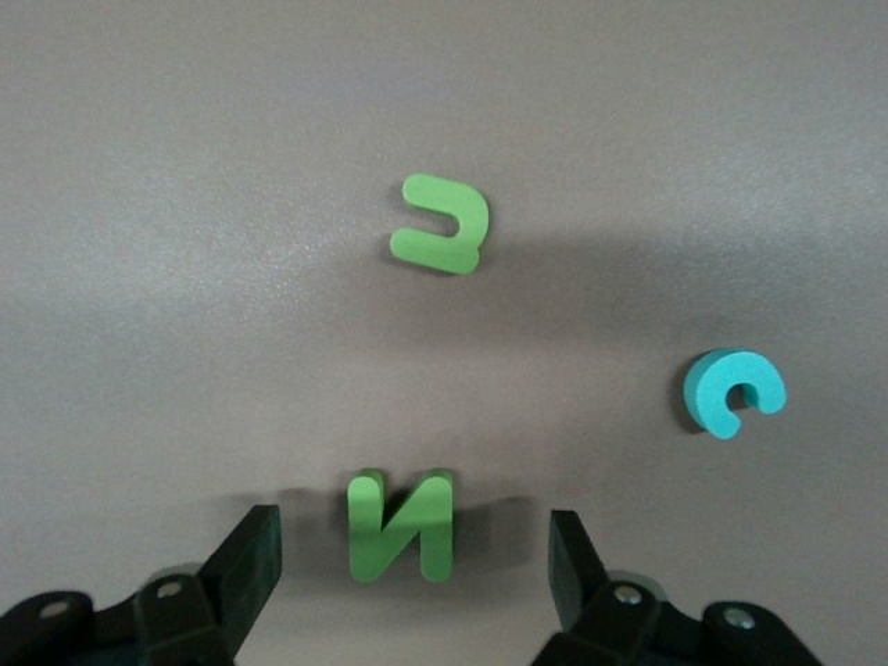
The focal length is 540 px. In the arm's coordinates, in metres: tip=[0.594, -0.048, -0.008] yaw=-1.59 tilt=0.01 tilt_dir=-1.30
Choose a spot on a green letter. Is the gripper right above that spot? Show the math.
Green letter: pixel (426, 512)
Where the gripper would land: (414, 542)
Offset right in the image ≈ 0.005 m
Offset up in the image ≈ 0.013 m
Image right, in the arm's axes = (cos(yaw), sin(yaw)) = (cos(-1.59), sin(-1.59)) = (-0.019, -1.000)
Image up, in the arm's axes = (-sin(yaw), cos(yaw)) = (1.000, -0.019)
Move = offset right * image right + offset up * image up = 0.005 * (-0.019, -1.000) + 0.013 * (1.000, -0.019) = (0.013, -0.005) m
New position = tip + move = (0.594, -0.048) + (0.013, -0.005) = (0.607, -0.053) m
Length of the move = sqrt(0.013^2 + (-0.005)^2) = 0.014 m
Lined up (within 0.02 m)? 0.014 < 0.02, so yes
